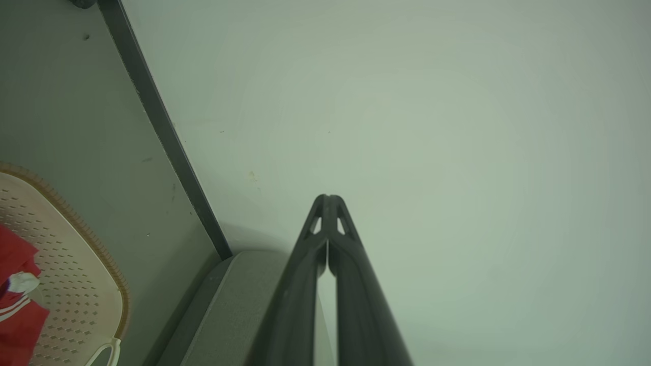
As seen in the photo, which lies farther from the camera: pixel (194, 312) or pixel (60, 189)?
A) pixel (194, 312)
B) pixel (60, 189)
A) pixel (194, 312)
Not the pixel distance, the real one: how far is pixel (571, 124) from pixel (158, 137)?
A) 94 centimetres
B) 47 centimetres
A) 94 centimetres
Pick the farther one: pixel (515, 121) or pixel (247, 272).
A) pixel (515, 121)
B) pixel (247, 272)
B) pixel (247, 272)
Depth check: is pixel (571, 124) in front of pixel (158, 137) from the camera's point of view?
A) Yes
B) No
A) Yes
